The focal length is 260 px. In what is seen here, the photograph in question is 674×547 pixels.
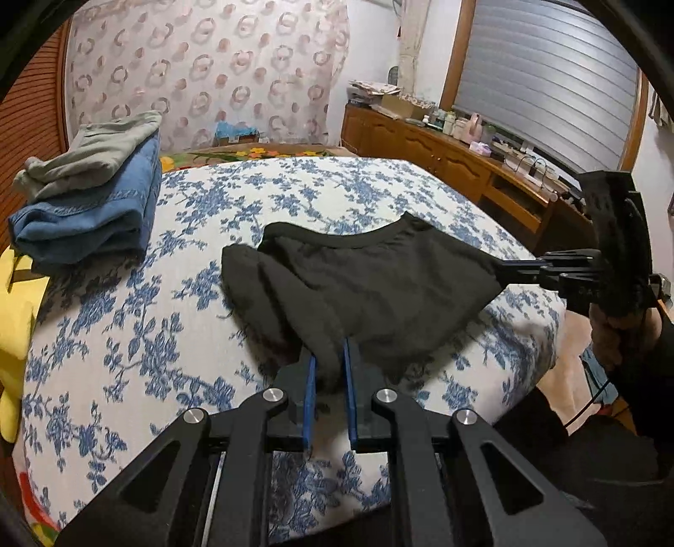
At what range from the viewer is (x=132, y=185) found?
17.3 cm

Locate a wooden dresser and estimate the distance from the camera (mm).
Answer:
(442, 152), 1316 mm

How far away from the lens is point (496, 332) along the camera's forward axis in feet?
0.694

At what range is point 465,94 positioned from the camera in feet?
4.495

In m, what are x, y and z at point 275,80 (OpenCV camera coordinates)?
(-0.422, -1.553, 1.516)

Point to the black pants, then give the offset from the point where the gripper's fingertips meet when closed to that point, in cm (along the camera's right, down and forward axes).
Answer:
(367, 286), offset (2.6, -3.3, 5.5)

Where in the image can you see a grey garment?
(97,152)

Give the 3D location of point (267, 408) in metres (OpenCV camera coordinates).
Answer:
(-0.018, 0.036, 0.068)

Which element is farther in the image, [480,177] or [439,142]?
[439,142]

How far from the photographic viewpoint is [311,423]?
7.0 cm

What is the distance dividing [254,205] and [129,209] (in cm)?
15.5

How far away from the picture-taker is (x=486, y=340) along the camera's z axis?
202mm

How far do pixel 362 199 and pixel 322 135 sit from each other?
2.033m

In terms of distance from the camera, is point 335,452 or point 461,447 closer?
point 461,447

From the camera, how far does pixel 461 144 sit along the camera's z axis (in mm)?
1316

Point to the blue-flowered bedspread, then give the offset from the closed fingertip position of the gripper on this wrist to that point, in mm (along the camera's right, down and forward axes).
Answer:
[169, 337], offset (-114, 3, 26)

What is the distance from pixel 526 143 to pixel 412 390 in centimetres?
187.9

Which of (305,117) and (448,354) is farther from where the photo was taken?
(305,117)

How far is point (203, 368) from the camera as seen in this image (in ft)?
0.483

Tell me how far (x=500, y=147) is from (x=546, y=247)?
1008 millimetres

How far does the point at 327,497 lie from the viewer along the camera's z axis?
0.105m
